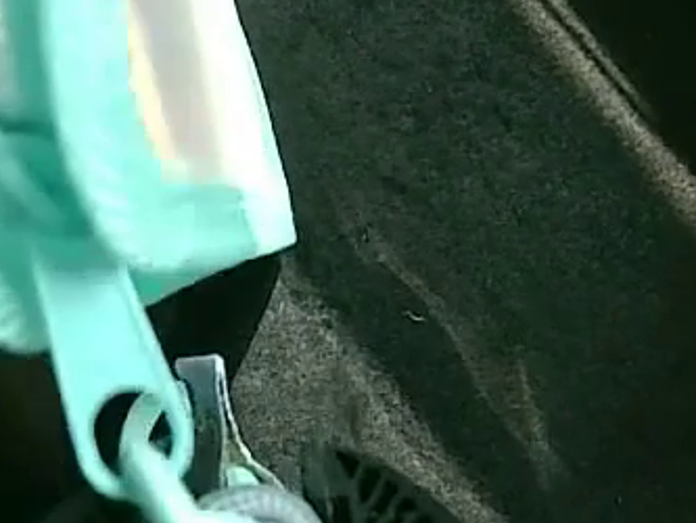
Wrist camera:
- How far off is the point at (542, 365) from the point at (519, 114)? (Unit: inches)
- I'd say 2.9 inches.
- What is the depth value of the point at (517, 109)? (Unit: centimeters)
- About 28.1 centimeters.
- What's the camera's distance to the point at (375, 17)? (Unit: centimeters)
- 27.3 centimeters, roughly.
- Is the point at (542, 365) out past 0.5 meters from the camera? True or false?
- False
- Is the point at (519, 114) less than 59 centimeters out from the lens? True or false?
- True
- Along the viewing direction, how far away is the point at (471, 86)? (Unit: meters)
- Looks like 0.279 meters.
